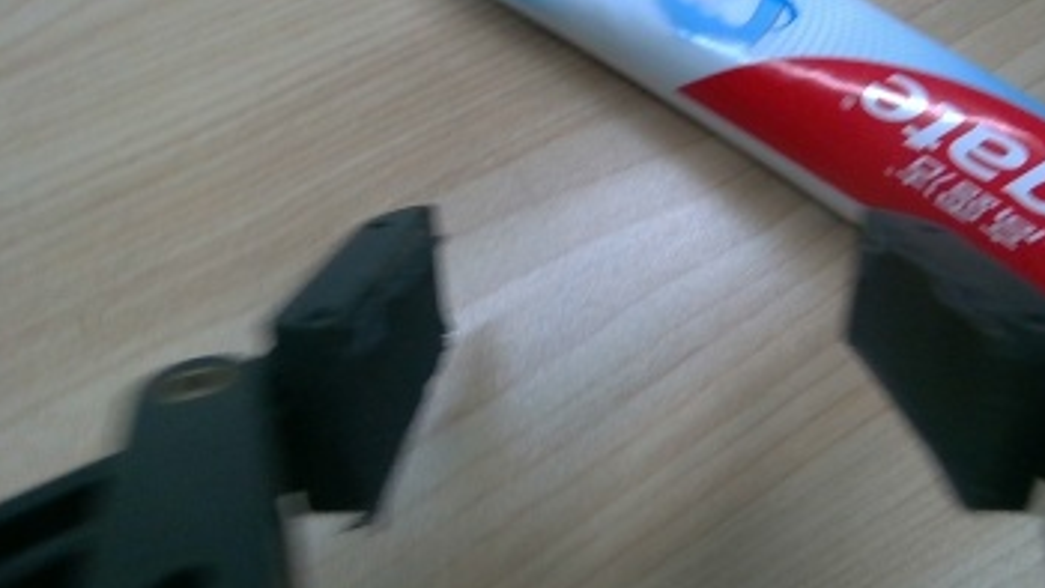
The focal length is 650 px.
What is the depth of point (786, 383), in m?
0.13
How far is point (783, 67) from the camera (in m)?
0.13
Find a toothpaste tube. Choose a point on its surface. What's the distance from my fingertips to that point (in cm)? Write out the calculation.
Where the fingertips would meet: pixel (664, 271), depth: about 11.2 cm
Toothpaste tube: pixel (888, 126), depth: about 12.1 cm
Ahead = object depth - fingertip depth = 12.1 - 11.2 = 0.9 cm
Right of the fingertips: about 4.3 cm
Down from the fingertips: about -2.7 cm
Distance = sqrt(ahead^2 + right^2 + down^2) = sqrt(0.9^2 + 4.3^2 + (-2.7)^2) = 5.2 cm
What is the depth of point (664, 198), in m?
0.14
